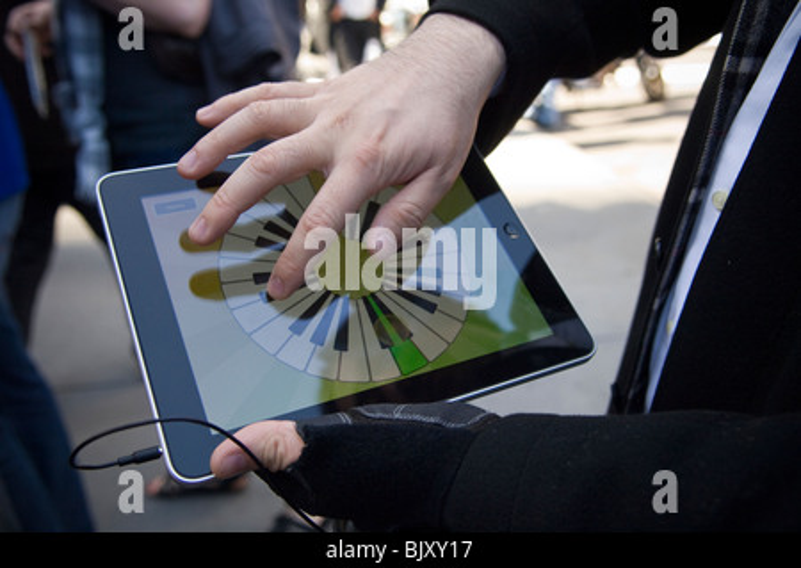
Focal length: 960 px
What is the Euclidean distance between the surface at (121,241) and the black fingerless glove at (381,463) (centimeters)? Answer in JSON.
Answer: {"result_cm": 24.3}
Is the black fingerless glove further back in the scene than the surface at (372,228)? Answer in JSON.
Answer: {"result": false}
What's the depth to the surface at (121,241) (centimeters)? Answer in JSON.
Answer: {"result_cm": 64.0}
